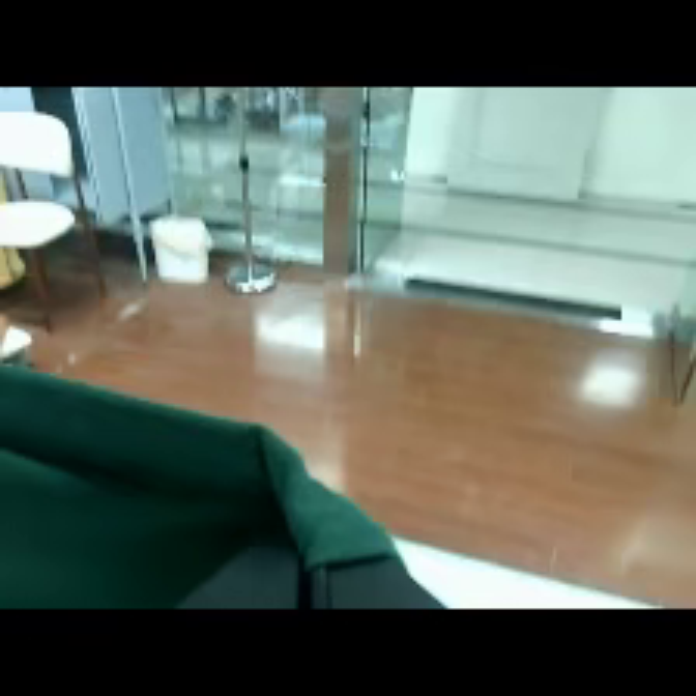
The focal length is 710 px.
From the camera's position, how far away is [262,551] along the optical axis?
158 millimetres

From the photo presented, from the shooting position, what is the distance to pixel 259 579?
0.142 meters

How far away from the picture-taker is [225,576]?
0.144 meters
